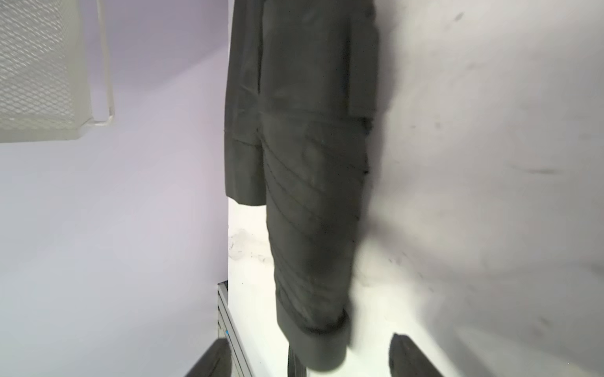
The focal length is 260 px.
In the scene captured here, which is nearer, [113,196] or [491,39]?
[491,39]

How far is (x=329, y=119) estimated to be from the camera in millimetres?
100

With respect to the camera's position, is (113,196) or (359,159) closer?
(359,159)

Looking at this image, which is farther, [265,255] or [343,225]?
[265,255]

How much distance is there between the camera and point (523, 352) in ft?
0.232

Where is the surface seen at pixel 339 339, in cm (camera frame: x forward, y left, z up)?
(12.5, -1.8, -6.8)

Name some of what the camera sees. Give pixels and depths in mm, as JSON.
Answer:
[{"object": "umbrella", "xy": [313, 214], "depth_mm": 113}]

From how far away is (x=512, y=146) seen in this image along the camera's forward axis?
7.2cm

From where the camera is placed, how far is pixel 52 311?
36.1cm

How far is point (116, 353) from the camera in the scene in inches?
16.24

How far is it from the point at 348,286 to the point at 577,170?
3.82 inches

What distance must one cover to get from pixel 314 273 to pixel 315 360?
0.137 feet

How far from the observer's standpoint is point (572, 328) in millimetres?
62

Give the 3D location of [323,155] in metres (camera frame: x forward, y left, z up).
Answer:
(0.105, -0.009, 0.012)

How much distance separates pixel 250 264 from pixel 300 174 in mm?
195

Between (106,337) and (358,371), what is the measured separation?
436 mm

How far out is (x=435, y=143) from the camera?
0.301 ft

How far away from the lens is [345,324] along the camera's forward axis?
130mm
